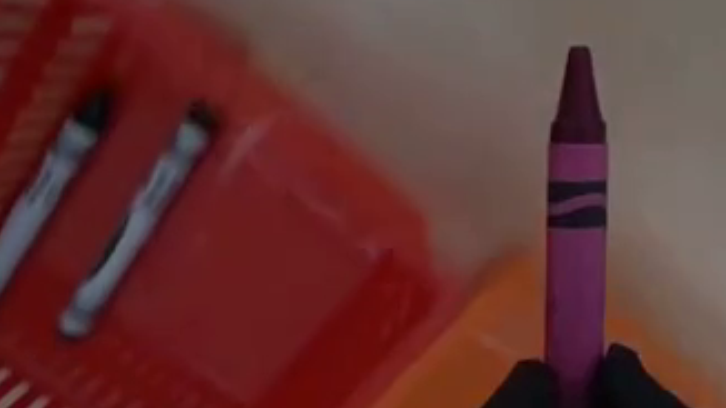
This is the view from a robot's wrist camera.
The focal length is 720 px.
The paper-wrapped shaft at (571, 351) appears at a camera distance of 9 cm.
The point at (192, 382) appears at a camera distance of 23 cm.
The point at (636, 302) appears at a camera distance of 19 cm.
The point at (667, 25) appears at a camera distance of 16 cm.
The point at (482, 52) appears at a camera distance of 18 cm.
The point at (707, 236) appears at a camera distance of 17 cm.
